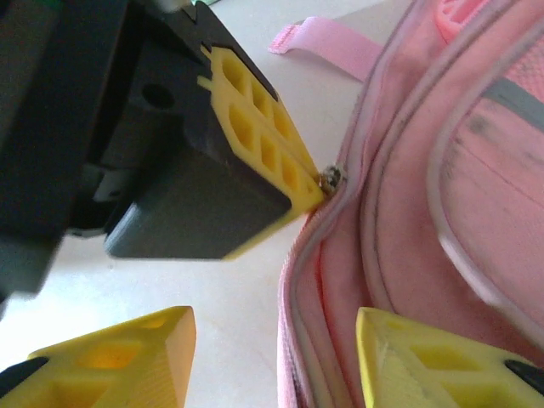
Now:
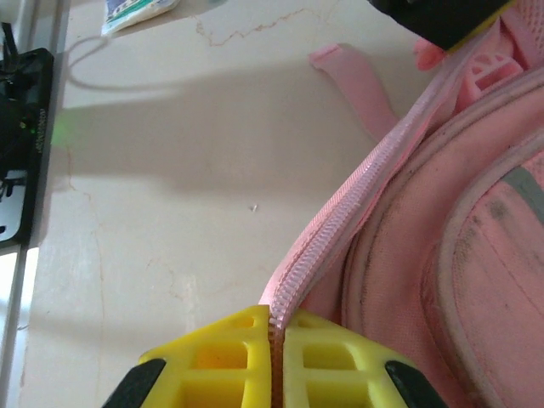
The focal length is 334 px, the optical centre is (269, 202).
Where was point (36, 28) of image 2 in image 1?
out of view
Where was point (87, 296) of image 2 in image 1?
out of view
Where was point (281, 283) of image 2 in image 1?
moved
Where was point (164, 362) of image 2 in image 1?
on the gripper
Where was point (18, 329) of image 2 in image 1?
out of view
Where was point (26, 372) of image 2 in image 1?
out of view
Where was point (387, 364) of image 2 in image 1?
on the gripper
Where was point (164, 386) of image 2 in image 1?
on the gripper
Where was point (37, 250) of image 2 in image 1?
out of view
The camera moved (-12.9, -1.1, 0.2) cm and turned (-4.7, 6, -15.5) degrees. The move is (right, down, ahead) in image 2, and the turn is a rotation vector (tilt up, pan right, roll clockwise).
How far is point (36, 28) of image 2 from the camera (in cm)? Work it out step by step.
Same point in image 1: out of view, so can't triangulate
Depth by eye ≈ 35.3 cm
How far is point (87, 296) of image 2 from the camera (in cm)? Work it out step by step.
Same point in image 1: out of view, so can't triangulate
Depth by eye ≈ 22.0 cm
